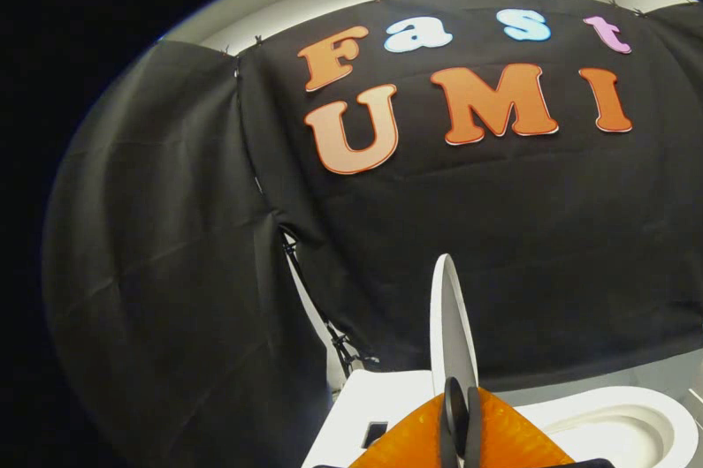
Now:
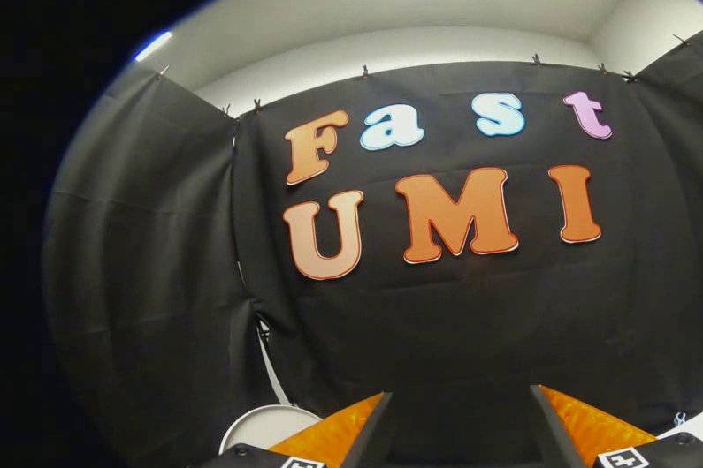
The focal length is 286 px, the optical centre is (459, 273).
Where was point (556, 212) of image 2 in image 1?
[590, 104]
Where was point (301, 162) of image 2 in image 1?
[321, 70]
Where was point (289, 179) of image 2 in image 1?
[309, 87]
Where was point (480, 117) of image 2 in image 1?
[507, 26]
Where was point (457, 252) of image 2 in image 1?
[500, 133]
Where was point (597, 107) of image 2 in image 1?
[615, 29]
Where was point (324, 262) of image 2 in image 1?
[356, 155]
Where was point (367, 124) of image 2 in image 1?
[389, 33]
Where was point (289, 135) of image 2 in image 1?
[303, 52]
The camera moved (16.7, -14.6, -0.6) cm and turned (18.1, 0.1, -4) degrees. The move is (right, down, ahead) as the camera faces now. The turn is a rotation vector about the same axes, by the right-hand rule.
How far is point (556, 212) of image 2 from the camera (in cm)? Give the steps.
Match in image 1: (590, 104)
Lens distortion: too large to triangulate
Depth by eye ~ 96.6 cm
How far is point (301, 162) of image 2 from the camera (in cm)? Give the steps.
Match in image 1: (321, 70)
Lens distortion: too large to triangulate
Depth by eye ~ 92.3 cm
